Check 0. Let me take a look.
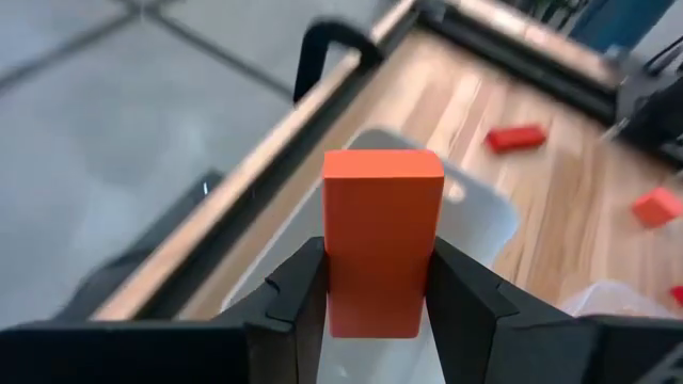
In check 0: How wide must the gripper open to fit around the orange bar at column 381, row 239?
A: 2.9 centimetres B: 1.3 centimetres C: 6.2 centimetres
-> A
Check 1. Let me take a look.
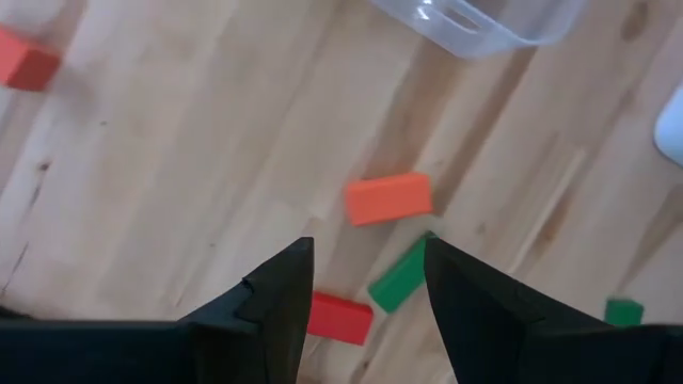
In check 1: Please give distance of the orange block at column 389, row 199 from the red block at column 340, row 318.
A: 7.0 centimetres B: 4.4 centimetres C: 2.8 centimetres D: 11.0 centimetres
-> D
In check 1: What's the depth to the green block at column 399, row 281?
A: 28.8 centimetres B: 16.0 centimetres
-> A
